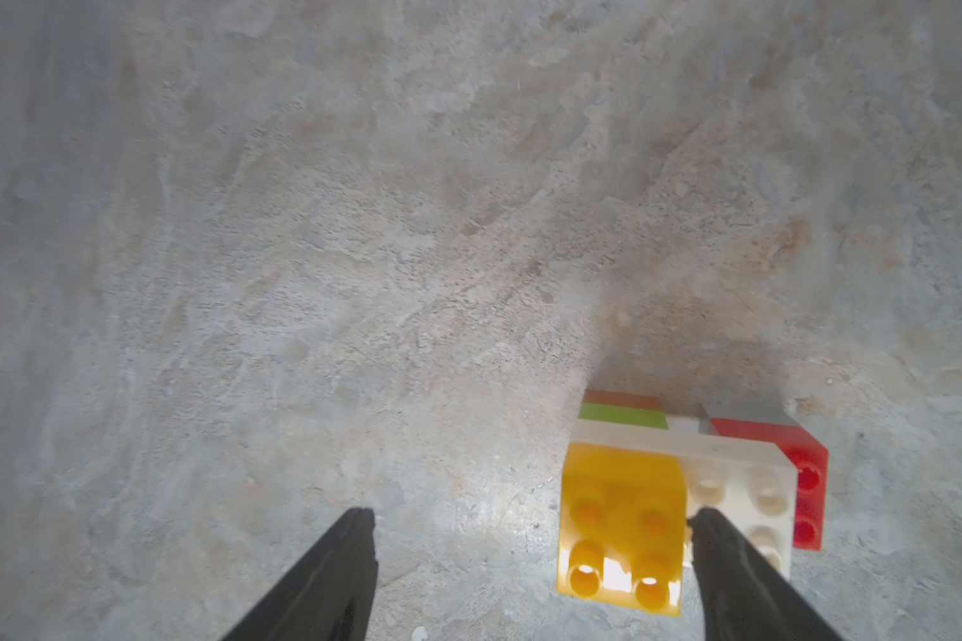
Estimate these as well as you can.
> From the camera's view, is it untrue that the red brick at (808, 473) is not to the right of the yellow brick at (619, 512)?
Yes.
> To get rid of the white brick at (748, 486) with a single half-width crop, which side should I cut away, left or right?
Right.
> After rotating this photo by 180 degrees, is the red brick at (808, 473) to the right or left of the yellow brick at (619, 512)?
Left.
